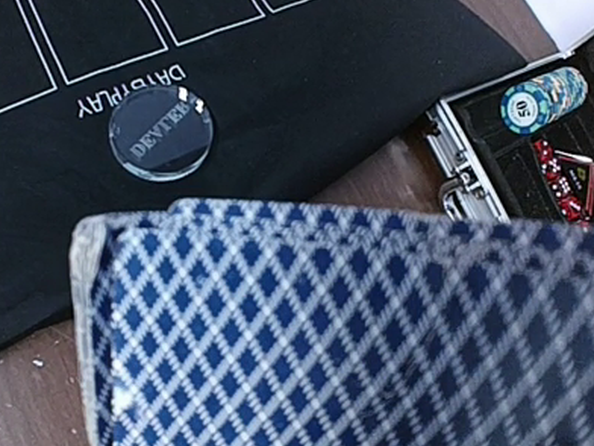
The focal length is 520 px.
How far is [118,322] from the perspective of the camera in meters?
0.06

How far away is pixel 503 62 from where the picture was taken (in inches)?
13.51

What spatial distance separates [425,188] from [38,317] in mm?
261

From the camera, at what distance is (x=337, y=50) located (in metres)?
0.34

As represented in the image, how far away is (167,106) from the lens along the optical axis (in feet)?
0.95

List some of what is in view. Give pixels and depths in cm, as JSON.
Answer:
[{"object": "deck", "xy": [394, 383], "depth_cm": 5.1}]

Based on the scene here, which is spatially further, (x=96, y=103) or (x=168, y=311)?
(x=96, y=103)

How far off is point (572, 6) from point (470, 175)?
28.8 cm

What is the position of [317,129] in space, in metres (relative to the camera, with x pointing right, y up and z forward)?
(0.012, 0.055, 0.303)

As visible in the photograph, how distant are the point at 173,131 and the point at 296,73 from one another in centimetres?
9.4

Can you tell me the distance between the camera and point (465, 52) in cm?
33.6

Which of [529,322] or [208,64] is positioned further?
[208,64]

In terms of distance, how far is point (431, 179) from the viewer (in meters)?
0.36

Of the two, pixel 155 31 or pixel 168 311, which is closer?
pixel 168 311

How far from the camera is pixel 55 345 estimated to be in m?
0.24

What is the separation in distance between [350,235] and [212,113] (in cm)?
26.5

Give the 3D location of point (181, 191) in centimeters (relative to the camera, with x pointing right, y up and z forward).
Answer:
(-6.4, 1.7, 27.8)

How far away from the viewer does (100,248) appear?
5.9 cm
